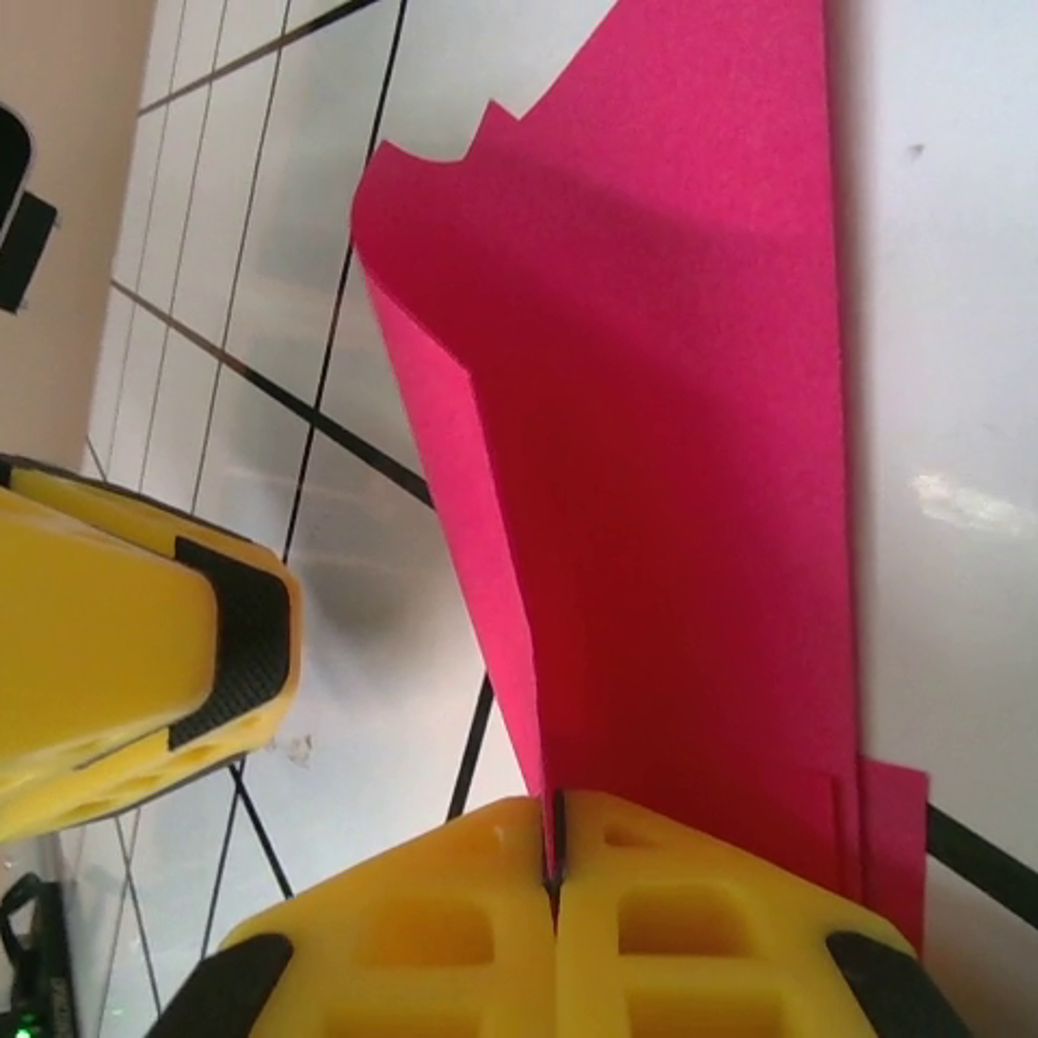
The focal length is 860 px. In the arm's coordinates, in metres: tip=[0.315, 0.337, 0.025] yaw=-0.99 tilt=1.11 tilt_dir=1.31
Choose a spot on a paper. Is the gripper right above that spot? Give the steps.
Paper: at (690, 476)
Where the gripper would land: (651, 835)
Error right in the picture ≈ 0.016 m
Error up in the picture ≈ 0.040 m
Picture right, in the arm's axes = (cos(yaw), sin(yaw)) = (cos(-0.99), sin(-0.99)) = (0.549, -0.836)
Picture up, in the arm's axes = (-sin(yaw), cos(yaw)) = (0.836, 0.549)
Move = error right × picture right + error up × picture up = 0.016 × (0.549, -0.836) + 0.040 × (0.836, 0.549) = (0.042, 0.009) m
Goal = tip + move = (0.315, 0.337) + (0.042, 0.009) = (0.357, 0.346) m
Length of the move = √(0.042² + 0.009²) = 0.043 m
Lined up (within 0.02 m)? 0.043 ≥ 0.02, so no
